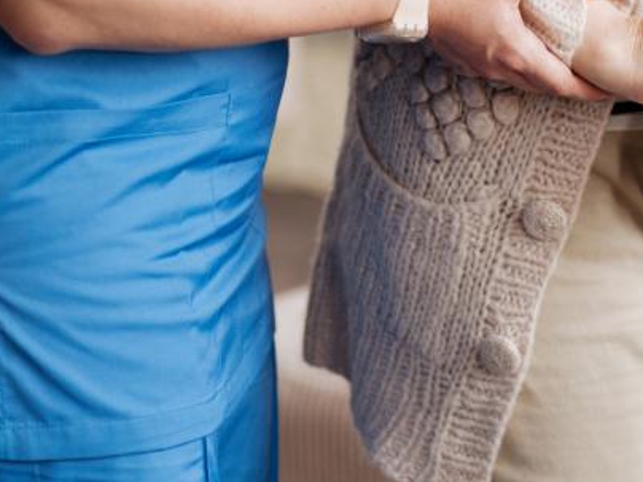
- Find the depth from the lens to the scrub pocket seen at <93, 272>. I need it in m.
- 1.35 m
